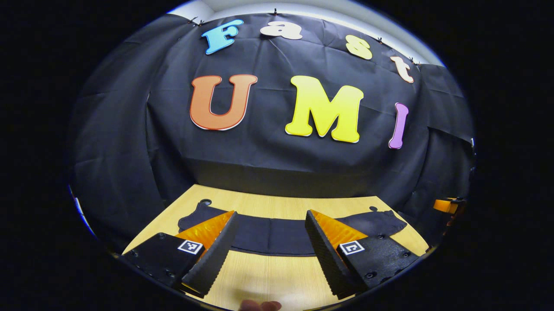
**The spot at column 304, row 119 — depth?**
About 527 mm from the camera.

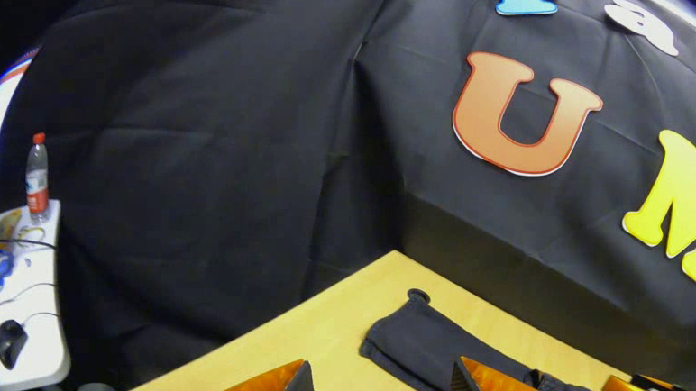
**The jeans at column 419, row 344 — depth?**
About 401 mm from the camera.

